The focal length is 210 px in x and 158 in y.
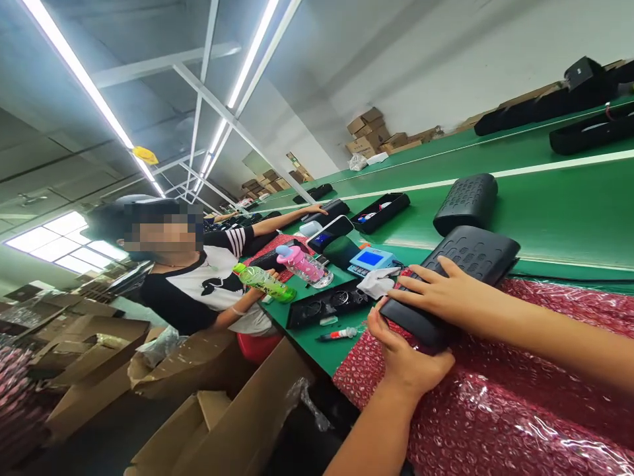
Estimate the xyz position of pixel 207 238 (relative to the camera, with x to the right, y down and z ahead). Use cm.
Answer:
(-49.6, 0.6, 100.8)

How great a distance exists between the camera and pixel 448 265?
24.8cm

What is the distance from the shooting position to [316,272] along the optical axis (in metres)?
0.563

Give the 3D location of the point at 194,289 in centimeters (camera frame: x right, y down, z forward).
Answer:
(-40.6, 22.8, 73.3)

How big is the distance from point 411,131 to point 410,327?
15.854ft

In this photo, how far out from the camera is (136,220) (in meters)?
0.641

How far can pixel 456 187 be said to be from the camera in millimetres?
505

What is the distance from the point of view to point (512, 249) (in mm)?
269

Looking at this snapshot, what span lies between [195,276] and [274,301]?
0.991ft

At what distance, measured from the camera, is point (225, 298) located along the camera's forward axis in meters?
0.786

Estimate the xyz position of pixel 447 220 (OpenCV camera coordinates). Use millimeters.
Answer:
(294, -51, 445)

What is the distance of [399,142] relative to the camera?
3413 millimetres

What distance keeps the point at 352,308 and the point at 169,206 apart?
27.30 inches

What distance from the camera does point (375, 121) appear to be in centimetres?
330.4

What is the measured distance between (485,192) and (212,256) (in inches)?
36.75

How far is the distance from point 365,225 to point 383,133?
3.767 metres

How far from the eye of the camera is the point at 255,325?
884 mm

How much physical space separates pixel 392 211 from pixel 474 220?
32.0 centimetres
